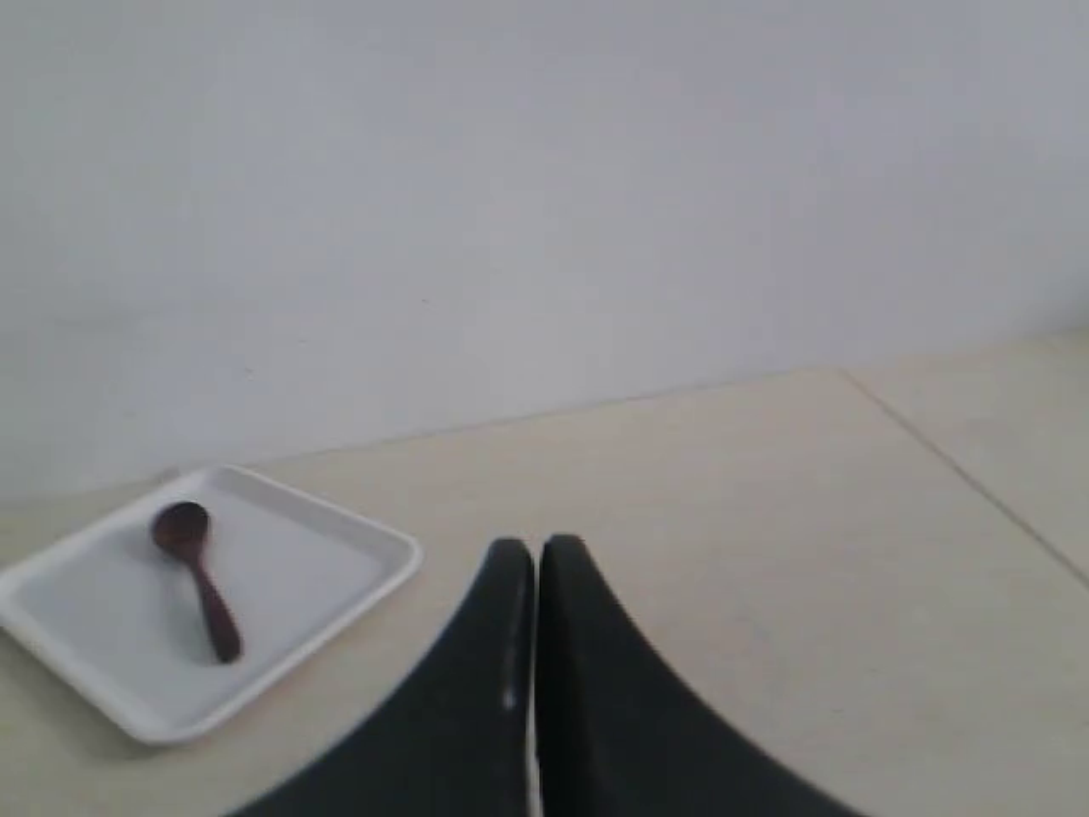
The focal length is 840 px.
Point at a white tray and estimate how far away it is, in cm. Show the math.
Position in the image: (99, 605)
Edge pixels: (68, 682), (308, 495)
Size in pixels = sqrt((308 - 68)^2 + (682 - 495)^2) = 304 px
Real size: about 20.0 cm
Distance from the camera = focal length * real size / size in pixels = 840 * 20.0 / 304 = 55.3 cm
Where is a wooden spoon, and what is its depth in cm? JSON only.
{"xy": [179, 528], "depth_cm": 60.8}
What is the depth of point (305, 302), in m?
0.666
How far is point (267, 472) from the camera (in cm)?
71.4
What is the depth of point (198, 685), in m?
0.481
